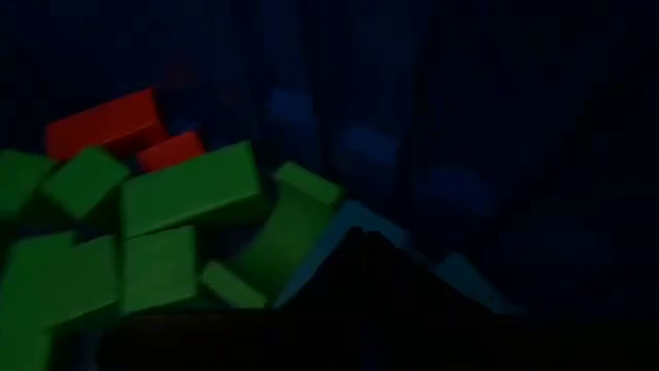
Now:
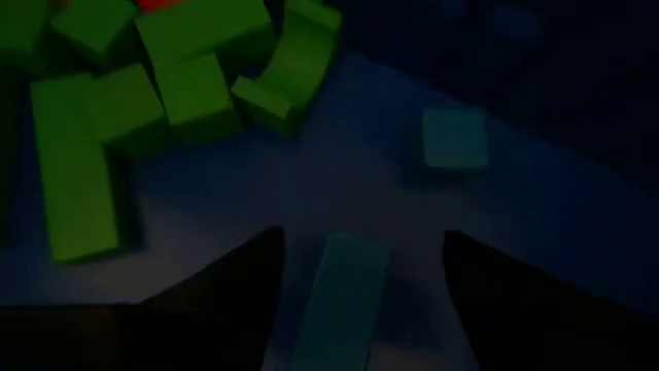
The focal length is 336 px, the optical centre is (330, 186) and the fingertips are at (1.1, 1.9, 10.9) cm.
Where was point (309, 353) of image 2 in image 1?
out of view
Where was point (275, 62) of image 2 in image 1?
[262, 238]
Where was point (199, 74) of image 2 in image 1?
[167, 254]
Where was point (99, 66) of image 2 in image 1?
[87, 225]
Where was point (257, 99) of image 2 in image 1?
[228, 292]
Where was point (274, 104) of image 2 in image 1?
[247, 298]
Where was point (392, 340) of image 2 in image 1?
out of view
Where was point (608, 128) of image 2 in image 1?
out of view
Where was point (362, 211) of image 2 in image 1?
out of view
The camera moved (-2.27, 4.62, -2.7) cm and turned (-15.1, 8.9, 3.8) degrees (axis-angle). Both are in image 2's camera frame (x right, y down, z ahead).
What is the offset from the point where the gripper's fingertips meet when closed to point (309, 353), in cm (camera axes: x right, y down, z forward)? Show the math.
In image 1: out of view, so can't triangulate
Depth ≈ 12.1 cm
Right of the camera = (x − centre x) × depth ÷ focal length = (309 − 330) × 12.1 ÷ 336 = -0.8 cm
Down from the camera = (y − centre y) × depth ÷ focal length = (353 − 186) × 12.1 ÷ 336 = 6.0 cm
Offset = (right, down, depth) − fingertips = (-0.8, 6.0, 12.1) − (1.1, 1.9, 10.9) = (-1.9, 4.1, 1.2) cm
Between the fingers? no
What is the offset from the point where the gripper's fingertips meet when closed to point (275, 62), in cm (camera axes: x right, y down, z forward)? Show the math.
In image 1: (262, 238)
Lens distortion: small
Corrected for the turn = (262, 238) rotated by (15.1, -8.9, -3.8) degrees = (207, 155)
Shift in y = 155 − 62 = 93 px
Pixels from centre = 155 − 186 = -31 px
Depth = (focal length × move down − pixels from centre × move ahead) ÷ shift = (336 × 4.62 − (-31) × (-2.7)) ÷ 93 = (1552.32 − 83.7) ÷ 93 = 1468.62 ÷ 93 = 15.8 cm
Right of the camera = (x − centre x) × depth ÷ focal length = (275 − 330) × 15.8 ÷ 336 = -2.6 cm
Down from the camera = (y − centre y) × depth ÷ focal length = (62 − 186) × 15.8 ÷ 336 = -5.8 cm
Offset = (right, down, depth) − fingertips = (-2.6, -5.8, 15.8) − (1.1, 1.9, 10.9) = (-3.7, -7.7, 4.9) cm
Between the fingers? no
